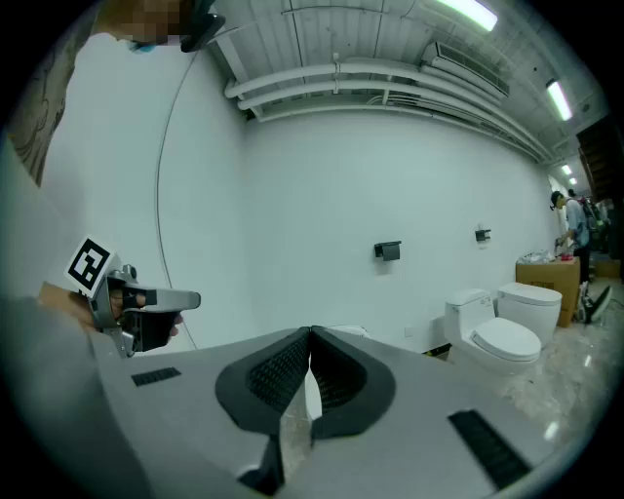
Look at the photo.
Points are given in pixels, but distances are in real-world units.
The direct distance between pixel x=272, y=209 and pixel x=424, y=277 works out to 55.2 inches.
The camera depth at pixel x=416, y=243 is 41.7 inches.
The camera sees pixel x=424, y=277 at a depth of 40.5 inches.
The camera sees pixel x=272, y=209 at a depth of 47.6 inches.
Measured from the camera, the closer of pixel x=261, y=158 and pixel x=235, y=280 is pixel x=235, y=280.
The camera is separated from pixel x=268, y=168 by 49.2 inches.
